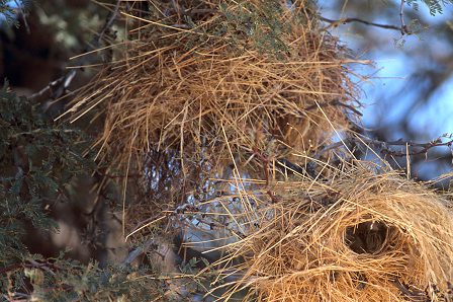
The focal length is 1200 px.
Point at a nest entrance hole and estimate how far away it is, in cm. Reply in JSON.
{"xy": [368, 237], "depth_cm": 119.6}
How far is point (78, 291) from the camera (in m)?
1.07
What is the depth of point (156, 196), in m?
1.29
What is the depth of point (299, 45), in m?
1.30
